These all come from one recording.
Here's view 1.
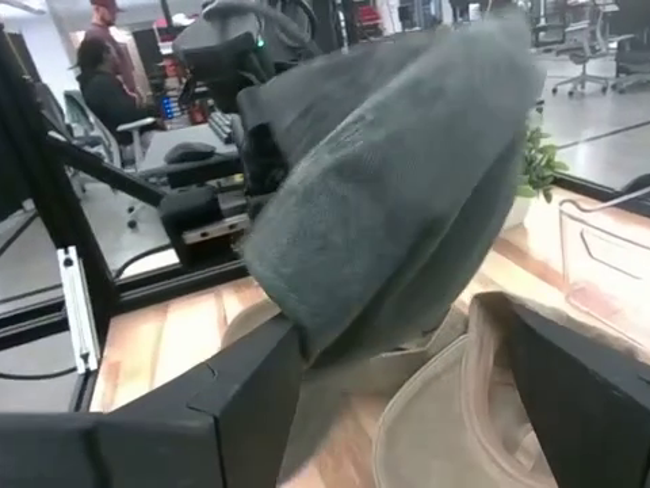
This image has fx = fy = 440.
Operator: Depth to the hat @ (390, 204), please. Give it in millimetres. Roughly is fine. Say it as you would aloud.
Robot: one hundred seven millimetres
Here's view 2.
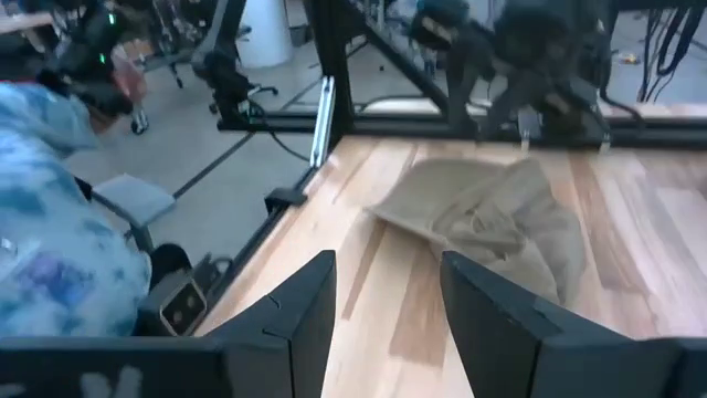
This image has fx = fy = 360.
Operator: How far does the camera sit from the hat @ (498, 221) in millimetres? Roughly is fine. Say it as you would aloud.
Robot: three hundred eighty millimetres
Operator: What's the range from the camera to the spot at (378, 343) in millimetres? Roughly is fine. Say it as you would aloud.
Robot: three hundred fifteen millimetres
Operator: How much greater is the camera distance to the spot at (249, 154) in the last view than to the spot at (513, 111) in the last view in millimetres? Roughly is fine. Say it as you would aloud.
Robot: two thousand two hundred thirty-three millimetres
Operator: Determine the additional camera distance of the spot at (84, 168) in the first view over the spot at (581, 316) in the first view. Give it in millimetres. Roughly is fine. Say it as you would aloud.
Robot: one hundred seven millimetres
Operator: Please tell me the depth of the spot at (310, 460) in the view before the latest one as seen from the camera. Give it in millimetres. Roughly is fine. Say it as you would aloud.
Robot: three hundred forty-one millimetres
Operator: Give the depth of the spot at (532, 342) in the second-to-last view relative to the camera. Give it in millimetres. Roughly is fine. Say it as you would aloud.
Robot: eighty-seven millimetres
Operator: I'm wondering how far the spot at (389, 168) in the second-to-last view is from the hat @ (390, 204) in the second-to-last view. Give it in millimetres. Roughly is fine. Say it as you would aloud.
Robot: eight millimetres
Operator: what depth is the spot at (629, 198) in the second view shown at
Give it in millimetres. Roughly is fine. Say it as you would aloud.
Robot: four hundred thirty-one millimetres
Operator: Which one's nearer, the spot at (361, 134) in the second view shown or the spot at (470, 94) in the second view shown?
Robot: the spot at (470, 94) in the second view shown
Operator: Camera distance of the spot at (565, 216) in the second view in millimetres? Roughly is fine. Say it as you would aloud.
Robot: three hundred sixty-nine millimetres
